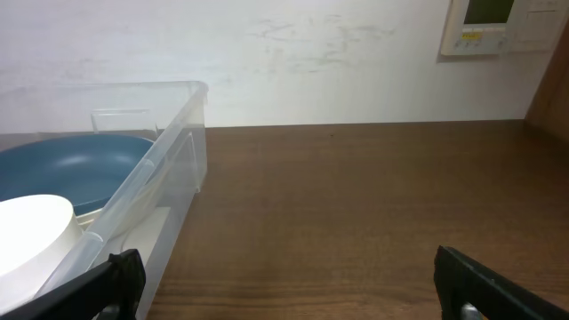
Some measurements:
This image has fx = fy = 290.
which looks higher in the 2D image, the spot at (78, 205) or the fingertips The spot at (78, 205) is higher in the 2D image.
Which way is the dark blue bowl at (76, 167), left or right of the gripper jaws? Confirmed: left.
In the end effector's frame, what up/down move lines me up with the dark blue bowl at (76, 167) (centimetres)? Move the gripper 10.9 centimetres down.
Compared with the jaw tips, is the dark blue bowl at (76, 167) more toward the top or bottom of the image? The dark blue bowl at (76, 167) is closer to the top edge than the jaw tips.
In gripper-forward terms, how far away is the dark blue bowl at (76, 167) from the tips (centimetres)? 29.1 centimetres forward.
